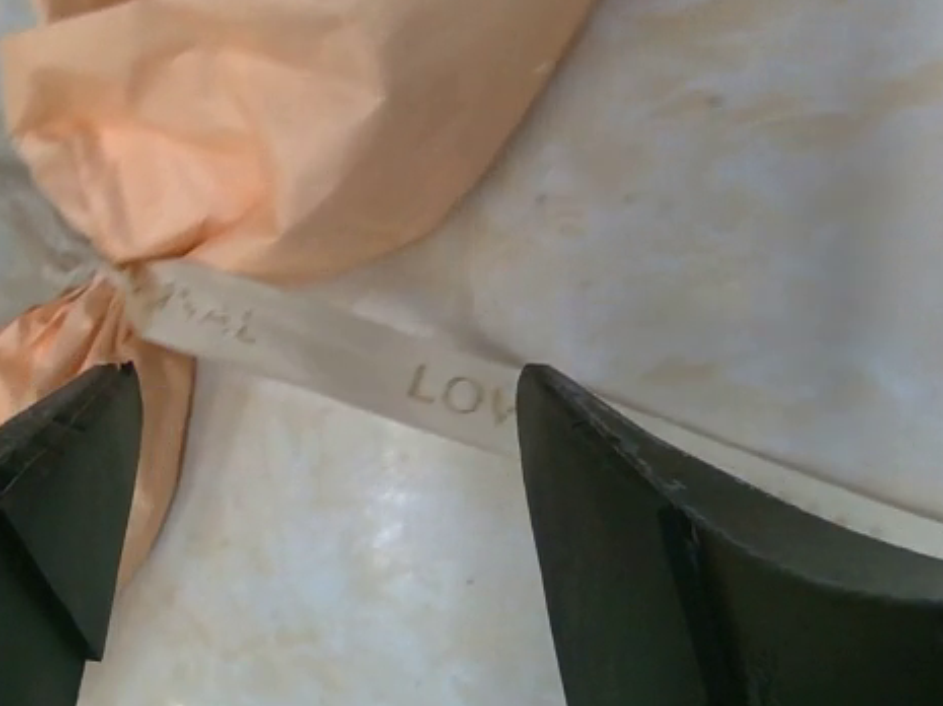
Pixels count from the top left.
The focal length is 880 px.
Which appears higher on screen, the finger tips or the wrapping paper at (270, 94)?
the wrapping paper at (270, 94)
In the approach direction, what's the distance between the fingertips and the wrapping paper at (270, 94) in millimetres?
87 mm
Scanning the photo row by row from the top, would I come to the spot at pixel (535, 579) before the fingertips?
no
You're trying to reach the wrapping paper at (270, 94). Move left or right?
left
